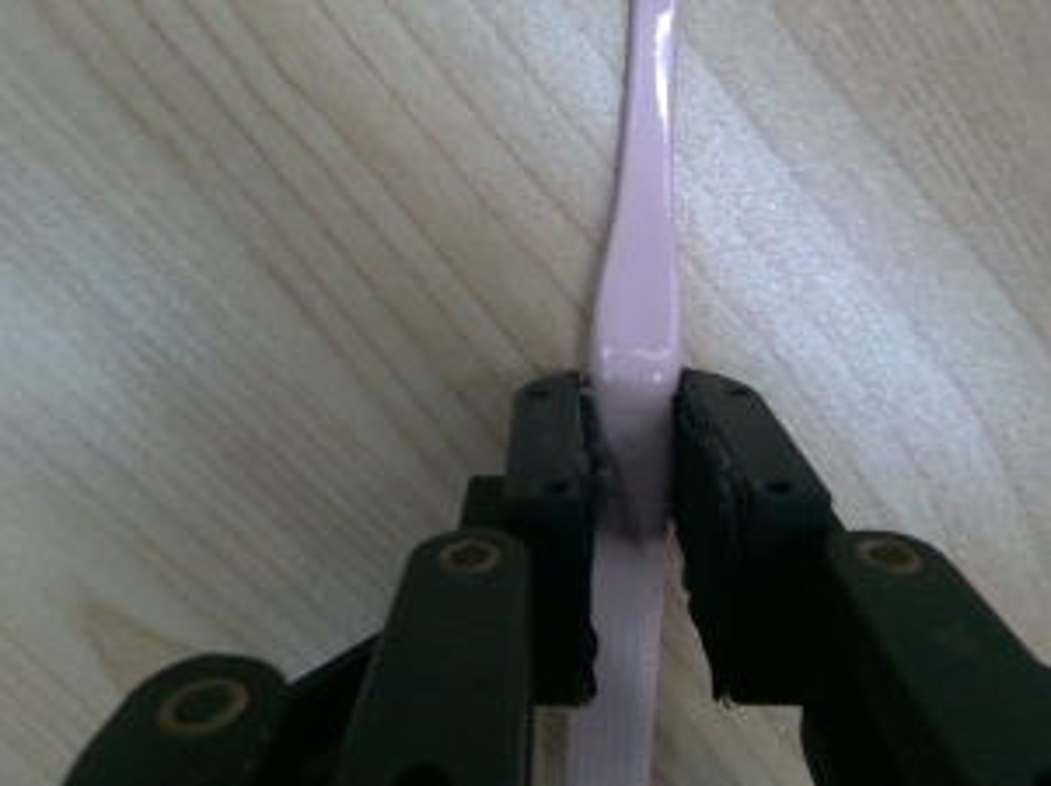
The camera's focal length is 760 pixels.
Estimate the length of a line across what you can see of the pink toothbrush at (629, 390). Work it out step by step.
True span ~ 1.0 cm
Opposite edges: (587, 389), (674, 393)
Span in the image = sqrt((674 - 587)**2 + (393 - 389)**2) = 87 px
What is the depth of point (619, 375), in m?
0.091
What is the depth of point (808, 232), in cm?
10.8
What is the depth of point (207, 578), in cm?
11.5
